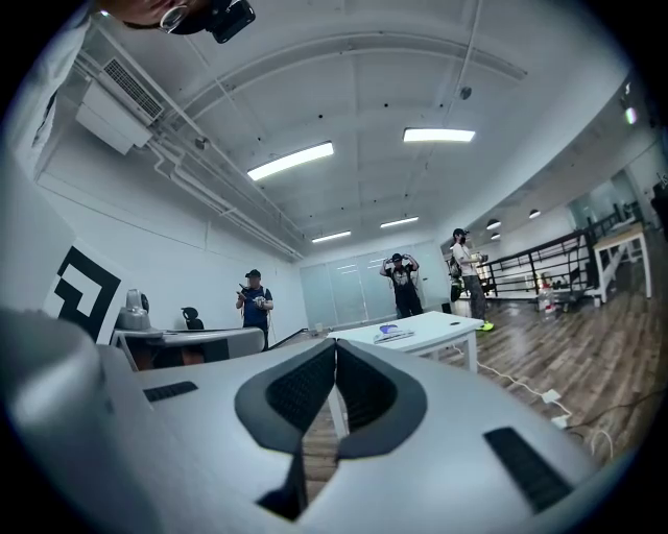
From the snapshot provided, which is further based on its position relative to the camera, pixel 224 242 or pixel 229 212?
pixel 224 242

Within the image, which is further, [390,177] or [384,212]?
[384,212]

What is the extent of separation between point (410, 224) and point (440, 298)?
2914 mm

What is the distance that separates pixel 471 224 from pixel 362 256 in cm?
356.5

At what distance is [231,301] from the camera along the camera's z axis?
8.574ft

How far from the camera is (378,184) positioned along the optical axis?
3.91 metres

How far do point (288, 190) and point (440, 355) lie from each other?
444.2 cm

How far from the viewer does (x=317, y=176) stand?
332.9cm

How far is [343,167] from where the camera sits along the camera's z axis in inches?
124.80

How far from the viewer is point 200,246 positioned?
2.19m

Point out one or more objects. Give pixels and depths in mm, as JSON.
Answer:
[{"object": "pack", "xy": [392, 335], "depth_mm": 774}]

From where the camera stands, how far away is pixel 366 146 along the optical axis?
2650 millimetres

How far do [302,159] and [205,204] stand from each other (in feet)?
6.90

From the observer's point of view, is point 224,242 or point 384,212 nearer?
point 224,242

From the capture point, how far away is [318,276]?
18.772 feet

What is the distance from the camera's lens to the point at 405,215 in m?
5.41

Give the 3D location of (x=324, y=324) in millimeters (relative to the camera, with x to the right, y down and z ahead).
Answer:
(-399, 2144, 5320)

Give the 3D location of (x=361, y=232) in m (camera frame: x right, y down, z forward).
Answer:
(0.985, -1.202, 5.803)
